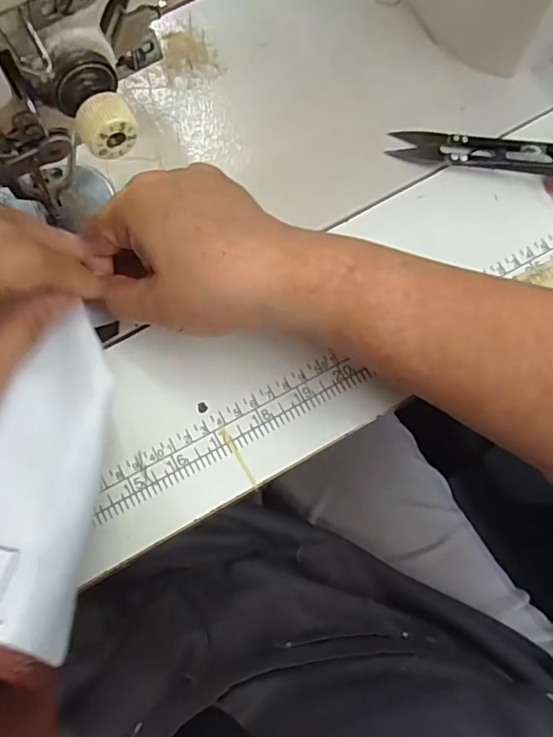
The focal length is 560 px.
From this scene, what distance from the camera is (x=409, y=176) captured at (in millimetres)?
337

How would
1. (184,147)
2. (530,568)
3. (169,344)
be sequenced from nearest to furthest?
(169,344) → (184,147) → (530,568)

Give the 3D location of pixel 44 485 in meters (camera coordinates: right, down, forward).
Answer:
(-0.088, 0.045, 0.207)

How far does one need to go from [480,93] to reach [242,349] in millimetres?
215

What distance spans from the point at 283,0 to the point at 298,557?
40.4 centimetres

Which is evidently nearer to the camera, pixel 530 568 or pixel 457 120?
pixel 457 120

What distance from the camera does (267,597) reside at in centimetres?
47.1

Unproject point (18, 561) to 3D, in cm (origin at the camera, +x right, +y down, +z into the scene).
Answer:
(-9.1, 6.8, 19.0)

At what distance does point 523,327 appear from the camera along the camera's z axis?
233 millimetres

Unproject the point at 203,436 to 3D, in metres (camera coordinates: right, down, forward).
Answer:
(-0.039, 0.036, 0.294)

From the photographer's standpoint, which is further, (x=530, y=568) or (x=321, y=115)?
(x=530, y=568)

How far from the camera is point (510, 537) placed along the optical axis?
0.57m

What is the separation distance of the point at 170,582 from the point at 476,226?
1.185 feet

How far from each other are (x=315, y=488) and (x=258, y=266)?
0.948 feet

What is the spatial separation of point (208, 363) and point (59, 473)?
11.4 centimetres

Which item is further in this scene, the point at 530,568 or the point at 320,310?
the point at 530,568

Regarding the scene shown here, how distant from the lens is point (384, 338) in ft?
0.78

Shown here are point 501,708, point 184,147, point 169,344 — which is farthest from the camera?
point 184,147

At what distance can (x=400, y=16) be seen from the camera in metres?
0.37

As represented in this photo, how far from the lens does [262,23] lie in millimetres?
364

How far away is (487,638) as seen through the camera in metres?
0.40

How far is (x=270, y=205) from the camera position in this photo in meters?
0.34

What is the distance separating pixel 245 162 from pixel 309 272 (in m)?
0.14
